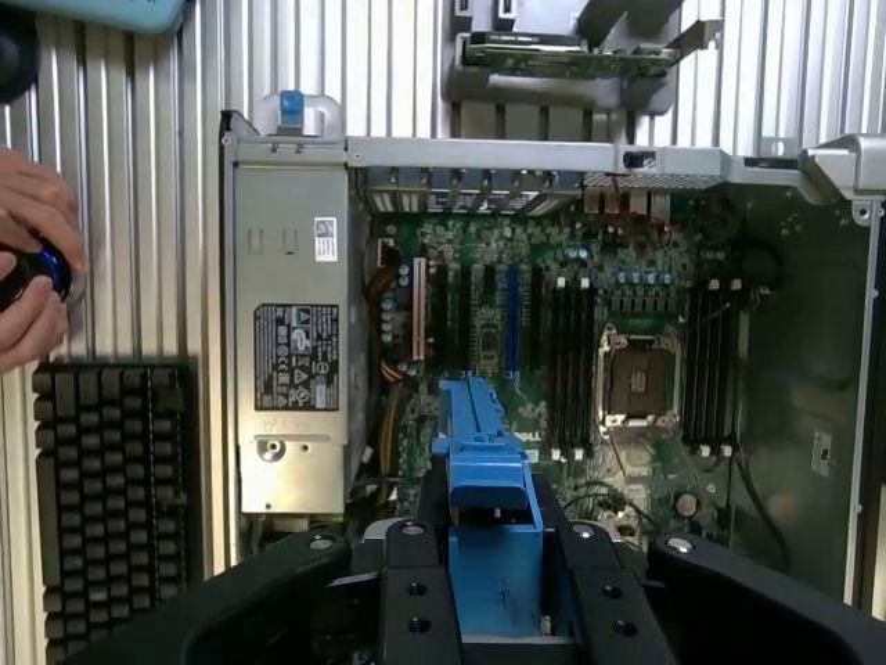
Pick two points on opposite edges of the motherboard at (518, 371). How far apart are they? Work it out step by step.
True size ≈ 32.0 cm
Edge pixels: (382, 371), (737, 371)
Apparent size = 737 - 382 = 355 px
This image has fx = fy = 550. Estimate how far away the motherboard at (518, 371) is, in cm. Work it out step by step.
Distance from the camera = focal length * true size / apparent size = 550 * 32.0 / 355 = 49.6 cm
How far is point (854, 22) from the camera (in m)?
0.49
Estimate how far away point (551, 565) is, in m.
0.11
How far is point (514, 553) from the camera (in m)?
0.12
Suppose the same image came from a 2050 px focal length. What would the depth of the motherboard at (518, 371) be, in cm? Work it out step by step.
Distance from the camera = focal length * true size / apparent size = 2050 * 32.0 / 355 = 184.8 cm
